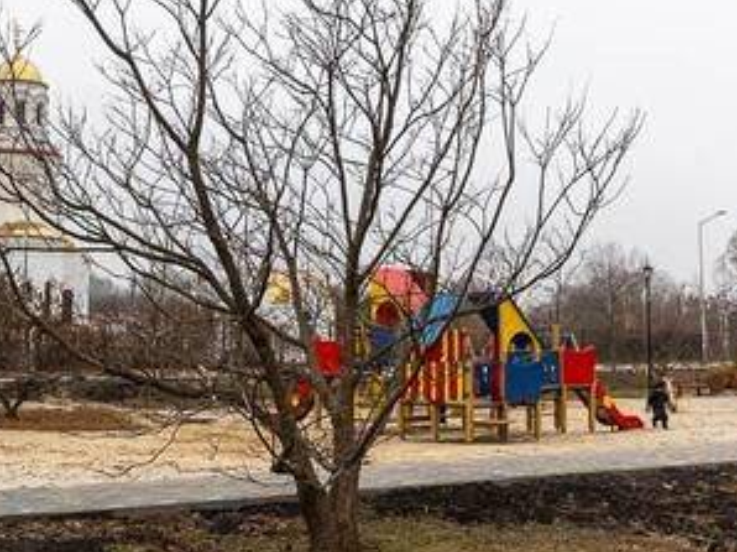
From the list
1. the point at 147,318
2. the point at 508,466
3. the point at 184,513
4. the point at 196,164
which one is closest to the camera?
the point at 196,164

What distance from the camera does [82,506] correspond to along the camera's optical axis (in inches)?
367

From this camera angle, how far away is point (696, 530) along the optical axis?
30.1 ft

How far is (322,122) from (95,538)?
4.00 metres

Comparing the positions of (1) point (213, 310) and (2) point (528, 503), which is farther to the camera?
(2) point (528, 503)

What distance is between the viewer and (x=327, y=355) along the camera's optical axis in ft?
41.5

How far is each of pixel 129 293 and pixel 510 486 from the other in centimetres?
543

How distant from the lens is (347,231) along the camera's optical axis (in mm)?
6982

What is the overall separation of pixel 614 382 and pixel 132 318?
1236 inches

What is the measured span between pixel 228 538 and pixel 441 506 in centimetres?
255

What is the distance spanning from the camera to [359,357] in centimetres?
731

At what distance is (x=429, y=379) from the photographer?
1702cm

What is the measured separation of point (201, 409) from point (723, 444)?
1248cm

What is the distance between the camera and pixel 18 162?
6580 mm

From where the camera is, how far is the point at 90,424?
63.4 feet

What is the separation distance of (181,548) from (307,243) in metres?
2.75

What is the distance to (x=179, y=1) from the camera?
624 centimetres

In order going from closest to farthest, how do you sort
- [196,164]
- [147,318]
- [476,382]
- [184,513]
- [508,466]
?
[196,164] → [147,318] → [184,513] → [508,466] → [476,382]

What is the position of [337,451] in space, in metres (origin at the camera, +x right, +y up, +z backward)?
(-0.24, -1.23, -7.10)

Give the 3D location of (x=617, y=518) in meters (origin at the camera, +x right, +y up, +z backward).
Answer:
(2.24, -2.23, -9.68)

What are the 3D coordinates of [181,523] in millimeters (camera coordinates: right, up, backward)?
(-1685, -2217, -8867)

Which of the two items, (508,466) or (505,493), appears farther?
(508,466)

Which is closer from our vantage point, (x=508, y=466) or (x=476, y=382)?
(x=508, y=466)
